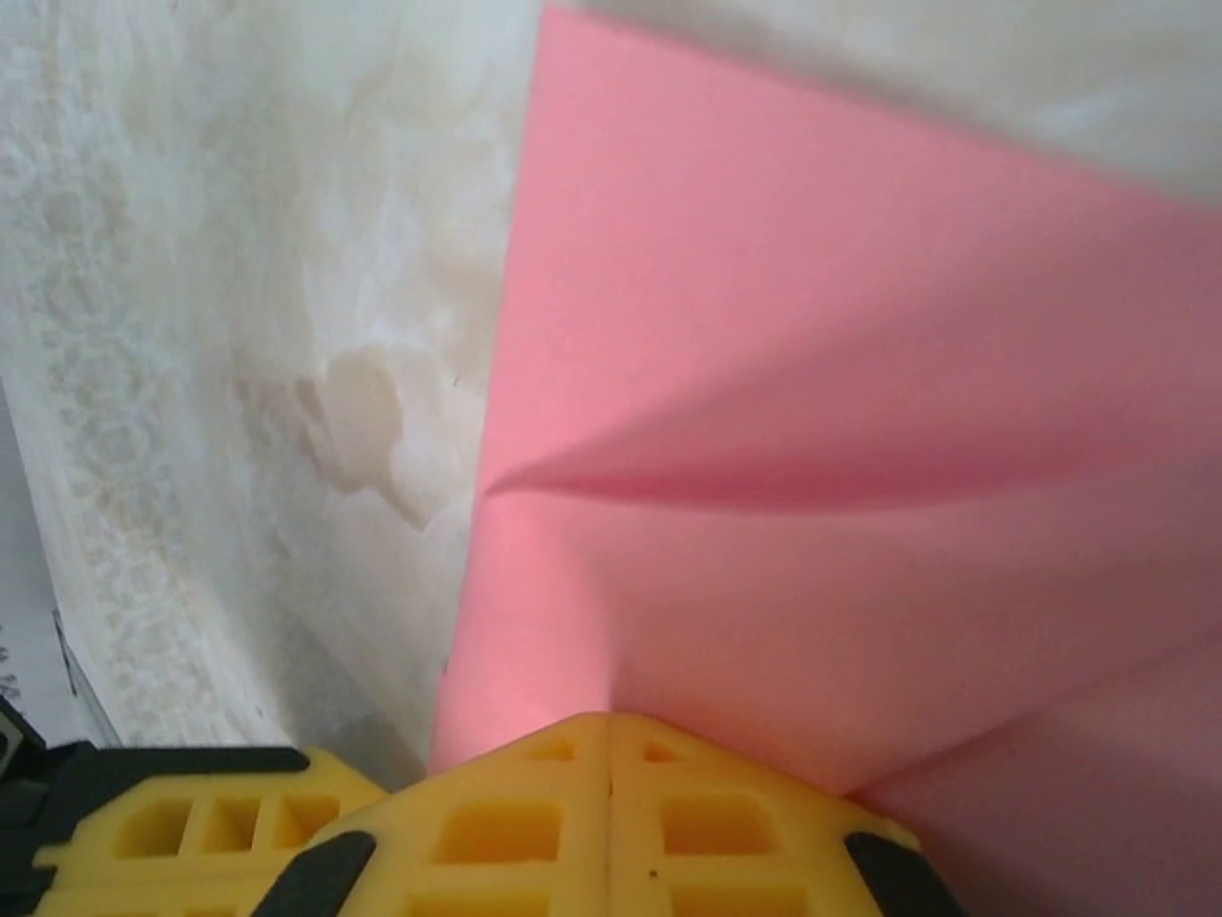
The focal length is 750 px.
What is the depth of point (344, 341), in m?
0.123
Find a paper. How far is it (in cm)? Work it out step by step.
Pixel: (821, 365)
Opposite edges: (832, 792), (934, 123)
Size in pixels = √((934 - 832)² + (792 - 123)²) = 677 px
Actual size ≈ 5.8 cm
Distance = focal length × actual size / size in pixels = 750 × 5.8 / 677 = 6.4 cm
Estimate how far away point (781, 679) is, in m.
0.073
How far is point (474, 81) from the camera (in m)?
0.086
